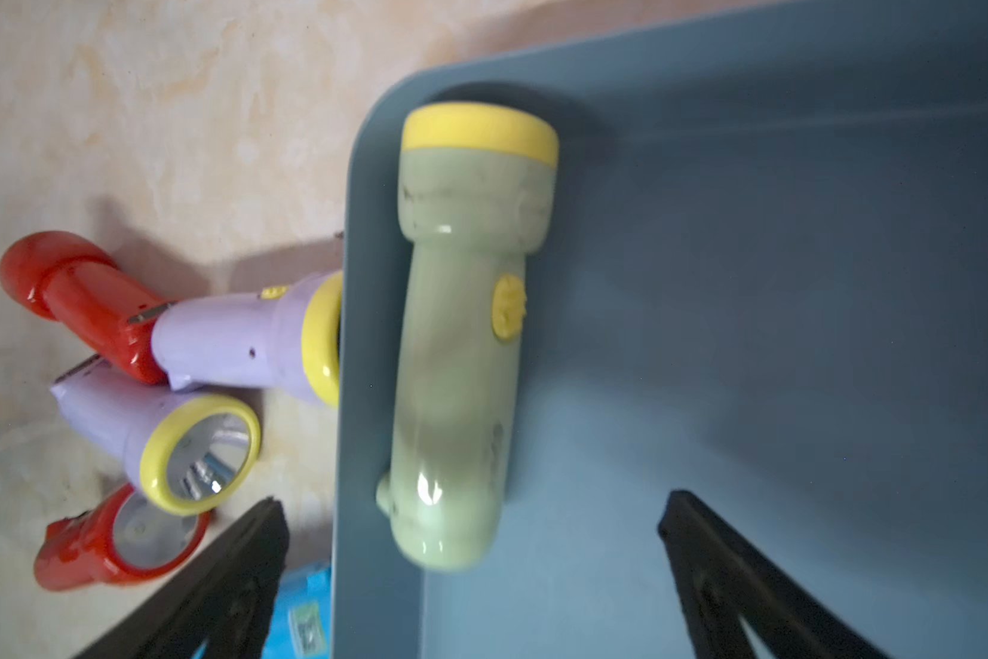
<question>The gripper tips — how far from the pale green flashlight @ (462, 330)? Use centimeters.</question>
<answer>4.4 cm</answer>
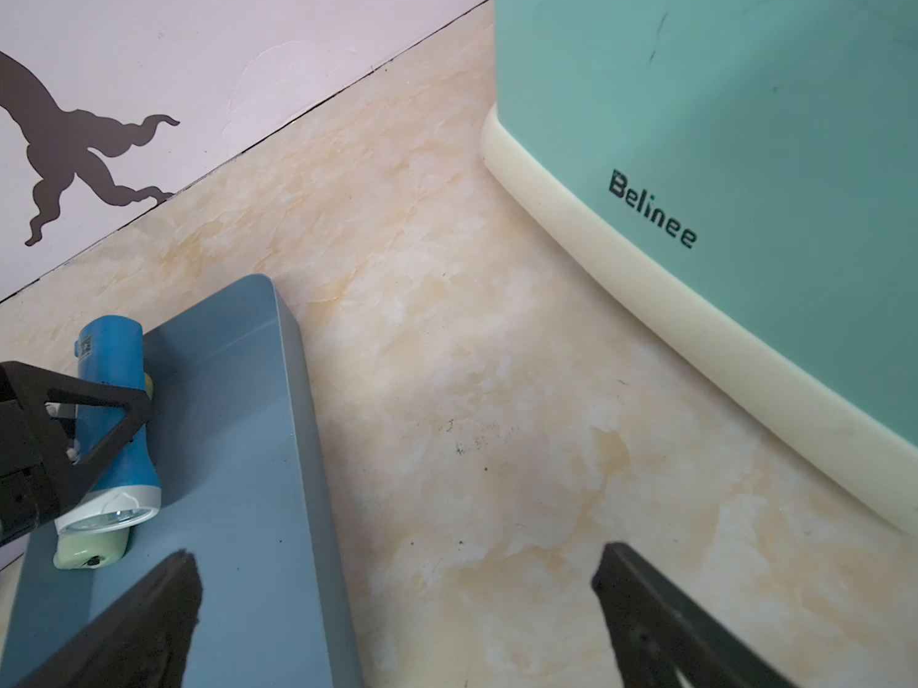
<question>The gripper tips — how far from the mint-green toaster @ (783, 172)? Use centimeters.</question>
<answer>14.8 cm</answer>
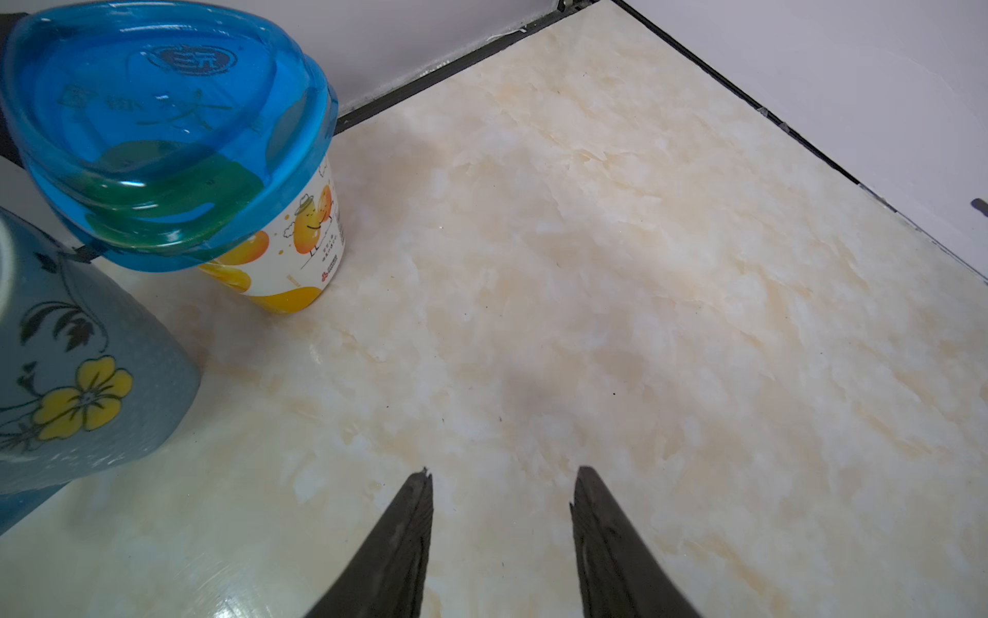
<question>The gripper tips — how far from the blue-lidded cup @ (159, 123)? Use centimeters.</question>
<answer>14.4 cm</answer>
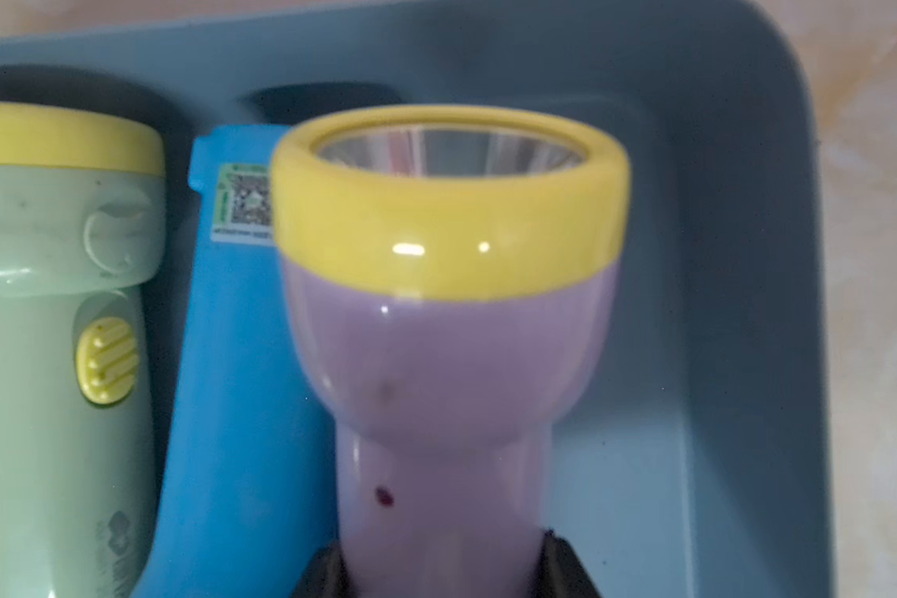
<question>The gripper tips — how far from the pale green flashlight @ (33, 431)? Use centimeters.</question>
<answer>8.6 cm</answer>
